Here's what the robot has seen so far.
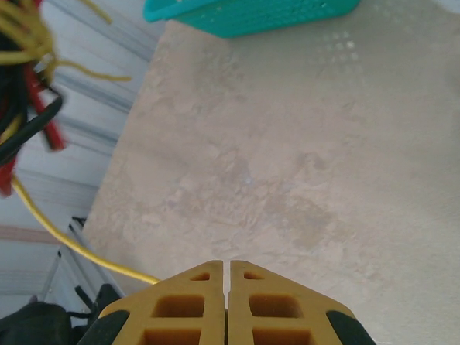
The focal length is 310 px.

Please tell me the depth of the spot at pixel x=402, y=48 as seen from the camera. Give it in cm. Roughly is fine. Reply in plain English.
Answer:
That's 25 cm.
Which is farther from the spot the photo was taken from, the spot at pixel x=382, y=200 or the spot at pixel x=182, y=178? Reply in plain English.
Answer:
Farther: the spot at pixel x=182, y=178
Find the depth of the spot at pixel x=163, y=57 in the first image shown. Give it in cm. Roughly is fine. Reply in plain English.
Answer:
The depth is 53 cm.
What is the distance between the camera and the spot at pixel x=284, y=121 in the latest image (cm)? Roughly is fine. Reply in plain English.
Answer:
31 cm from the camera.
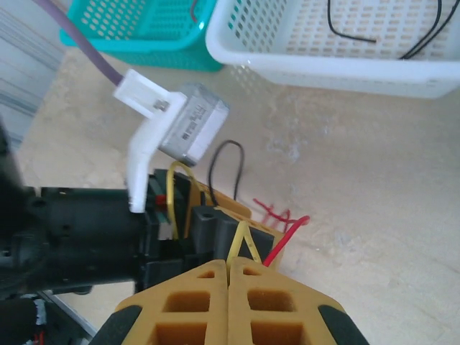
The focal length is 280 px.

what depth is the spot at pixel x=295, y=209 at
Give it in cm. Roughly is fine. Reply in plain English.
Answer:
Around 31 cm.
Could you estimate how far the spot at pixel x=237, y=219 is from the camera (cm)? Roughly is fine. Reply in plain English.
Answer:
Depth: 16 cm.
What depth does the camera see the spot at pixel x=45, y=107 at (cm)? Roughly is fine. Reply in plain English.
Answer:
Estimated at 57 cm.
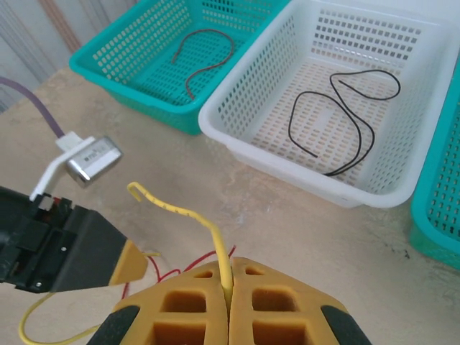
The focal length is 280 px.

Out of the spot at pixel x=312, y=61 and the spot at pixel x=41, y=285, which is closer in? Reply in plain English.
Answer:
It's the spot at pixel x=41, y=285.
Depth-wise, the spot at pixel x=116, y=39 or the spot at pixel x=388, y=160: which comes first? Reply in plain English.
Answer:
Pretty sure it's the spot at pixel x=388, y=160.
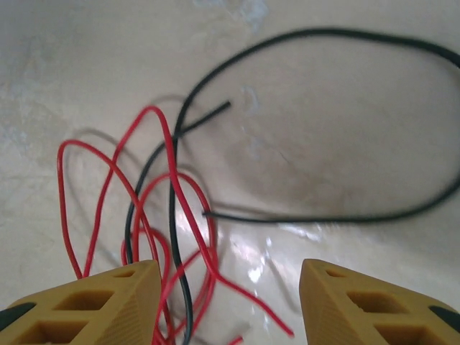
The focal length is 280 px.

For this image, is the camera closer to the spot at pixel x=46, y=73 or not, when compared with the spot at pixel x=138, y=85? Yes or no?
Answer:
no
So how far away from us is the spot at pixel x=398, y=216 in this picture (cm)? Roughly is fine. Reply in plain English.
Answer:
Its depth is about 12 cm.
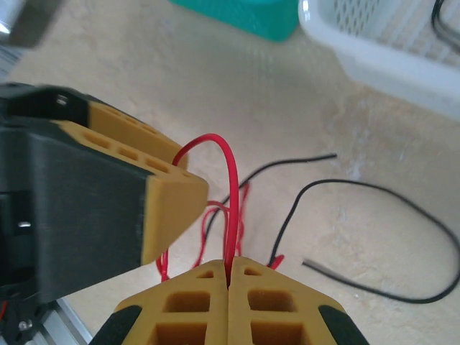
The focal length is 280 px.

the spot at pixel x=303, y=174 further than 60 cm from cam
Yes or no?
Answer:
no
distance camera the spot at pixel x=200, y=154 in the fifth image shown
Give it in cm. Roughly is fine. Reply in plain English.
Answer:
Depth: 32 cm.
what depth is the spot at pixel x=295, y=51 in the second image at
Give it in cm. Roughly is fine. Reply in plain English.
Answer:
36 cm or so.
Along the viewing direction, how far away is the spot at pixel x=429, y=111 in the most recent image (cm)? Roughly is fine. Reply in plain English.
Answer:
Close to 26 cm.
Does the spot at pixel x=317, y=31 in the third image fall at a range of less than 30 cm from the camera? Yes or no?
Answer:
no
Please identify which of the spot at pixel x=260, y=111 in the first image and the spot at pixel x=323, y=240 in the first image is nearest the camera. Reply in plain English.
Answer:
It looks like the spot at pixel x=323, y=240 in the first image is nearer.
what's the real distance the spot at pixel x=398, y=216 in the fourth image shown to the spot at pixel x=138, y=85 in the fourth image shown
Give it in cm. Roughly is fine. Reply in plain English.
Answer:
15 cm or so.
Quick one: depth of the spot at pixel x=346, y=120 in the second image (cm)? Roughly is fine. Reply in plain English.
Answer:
About 32 cm from the camera.
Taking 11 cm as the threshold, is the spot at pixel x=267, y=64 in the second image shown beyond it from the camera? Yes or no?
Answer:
yes
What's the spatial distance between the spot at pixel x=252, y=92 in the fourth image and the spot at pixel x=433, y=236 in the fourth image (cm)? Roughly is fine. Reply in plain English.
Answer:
About 10 cm.
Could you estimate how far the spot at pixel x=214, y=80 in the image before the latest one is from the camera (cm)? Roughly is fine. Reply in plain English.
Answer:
I'd estimate 14 cm.
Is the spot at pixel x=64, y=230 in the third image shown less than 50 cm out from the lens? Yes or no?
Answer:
yes
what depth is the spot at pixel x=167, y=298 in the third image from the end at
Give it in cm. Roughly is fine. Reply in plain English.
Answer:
Approximately 7 cm.
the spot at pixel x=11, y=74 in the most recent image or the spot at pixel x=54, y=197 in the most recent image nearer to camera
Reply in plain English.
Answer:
The spot at pixel x=54, y=197 in the most recent image is the nearer one.
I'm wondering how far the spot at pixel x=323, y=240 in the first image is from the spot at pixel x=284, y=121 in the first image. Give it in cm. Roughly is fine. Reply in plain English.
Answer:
Around 13 cm.
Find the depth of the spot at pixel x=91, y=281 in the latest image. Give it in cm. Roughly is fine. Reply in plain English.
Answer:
10 cm or so.
